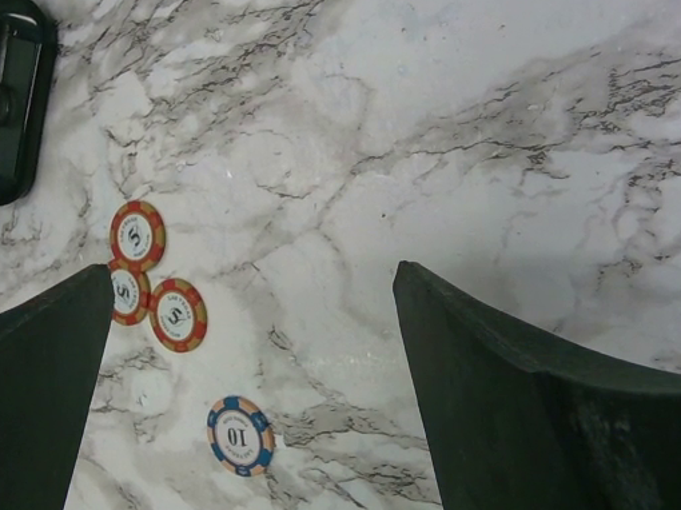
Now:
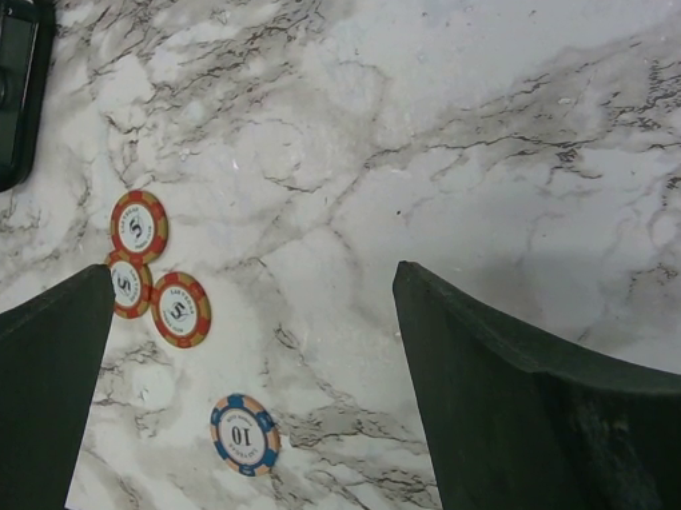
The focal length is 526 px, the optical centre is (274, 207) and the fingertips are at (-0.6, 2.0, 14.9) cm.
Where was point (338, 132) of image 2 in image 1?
[325, 141]
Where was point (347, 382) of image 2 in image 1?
[338, 380]
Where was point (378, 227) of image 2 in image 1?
[365, 230]
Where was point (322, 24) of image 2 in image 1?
[309, 40]
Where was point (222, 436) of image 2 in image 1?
[218, 438]
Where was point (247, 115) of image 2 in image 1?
[240, 127]
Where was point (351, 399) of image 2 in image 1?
[342, 397]
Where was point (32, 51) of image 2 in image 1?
[36, 69]
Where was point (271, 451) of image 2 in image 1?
[266, 451]
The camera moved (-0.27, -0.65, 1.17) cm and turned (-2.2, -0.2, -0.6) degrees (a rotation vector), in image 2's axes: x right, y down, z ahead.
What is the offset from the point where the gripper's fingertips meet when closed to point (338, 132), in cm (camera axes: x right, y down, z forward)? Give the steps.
Match in image 1: (325, 141)
Lens distortion: small
Corrected for the turn = (325, 141) rotated by (2.2, 0.2, 0.6) degrees = (328, 121)
Parallax in y = 121 - 132 = -11 px
Pixels from centre = 121 - 207 = -86 px
Depth = (focal length * move down - pixels from centre * move ahead) / parallax = (526 * (-0.65) - (-86) * 1.17) / (-11) = (-341.9 - (-100.62)) / (-11) = -241.28 / (-11) = 21.9 cm
Right of the camera = (x - centre x) * depth / focal length = (338 - 274) * 21.9 / 526 = 2.7 cm
Down from the camera = (y - centre y) * depth / focal length = (132 - 207) * 21.9 / 526 = -3.1 cm
From the fingertips = (right, down, depth) - fingertips = (2.7, -3.1, 21.9) - (-0.6, 2.0, 14.9) = (3.3, -5.1, 7.0) cm
Between the fingers? no
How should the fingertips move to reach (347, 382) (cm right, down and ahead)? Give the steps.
Match in image 1: (338, 380)
Lens distortion: small
Corrected for the turn = (338, 380) rotated by (2.2, 0.2, 0.6) degrees = (337, 359)
Parallax in y = 359 - 382 = -23 px
Pixels from centre = 359 - 207 = 152 px
Depth = (focal length * move down - pixels from centre * move ahead) / parallax = (526 * (-0.65) - 152 * 1.17) / (-23) = (-341.9 - 177.84) / (-23) = -519.74 / (-23) = 22.6 cm
Right of the camera = (x - centre x) * depth / focal length = (347 - 274) * 22.6 / 526 = 3.1 cm
Down from the camera = (y - centre y) * depth / focal length = (382 - 207) * 22.6 / 526 = 7.5 cm
From the fingertips = (right, down, depth) - fingertips = (3.1, 7.5, 22.6) - (-0.6, 2.0, 14.9) = (3.7, 5.5, 7.7) cm
Between the fingers? no
